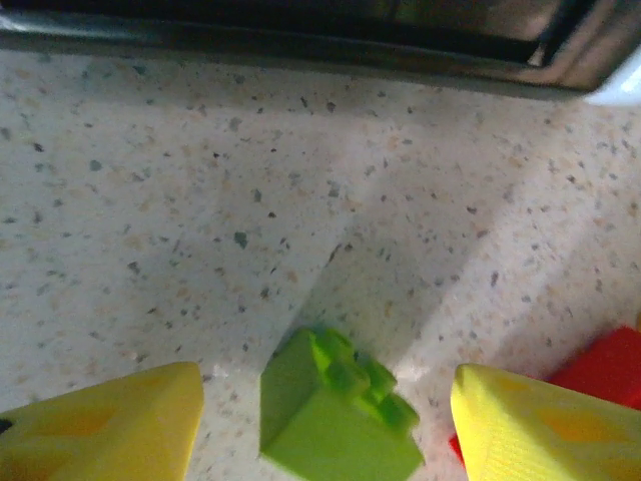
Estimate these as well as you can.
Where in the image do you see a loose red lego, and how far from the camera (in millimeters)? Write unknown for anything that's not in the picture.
(605, 366), 110 millimetres
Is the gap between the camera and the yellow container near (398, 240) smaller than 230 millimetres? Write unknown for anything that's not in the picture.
unknown
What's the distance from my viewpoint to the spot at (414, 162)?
It's about 103 millimetres away.
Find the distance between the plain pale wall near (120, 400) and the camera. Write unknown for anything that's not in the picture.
unknown
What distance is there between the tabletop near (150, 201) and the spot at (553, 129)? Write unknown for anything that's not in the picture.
They're about 109 millimetres apart.
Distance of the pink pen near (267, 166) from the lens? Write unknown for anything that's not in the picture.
unknown
